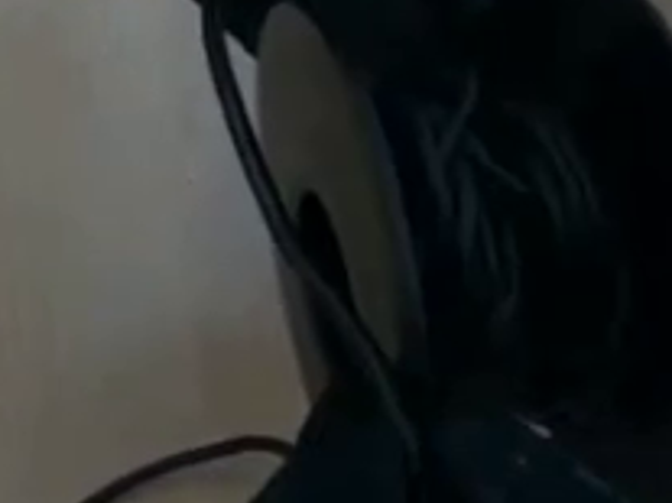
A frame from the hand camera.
measured depth of point (644, 462): 12.4 cm
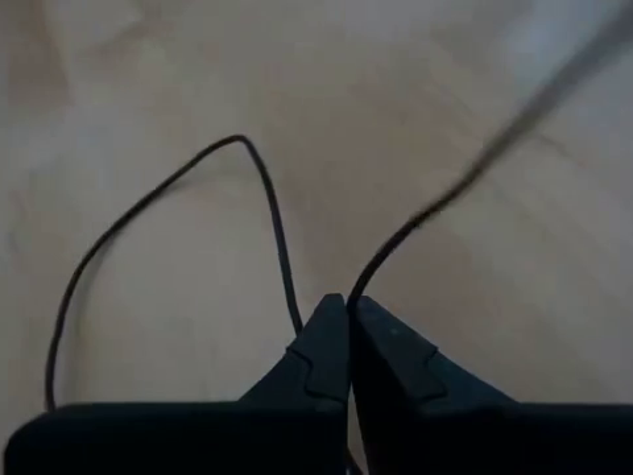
measured depth of point (104, 281): 14.3 cm
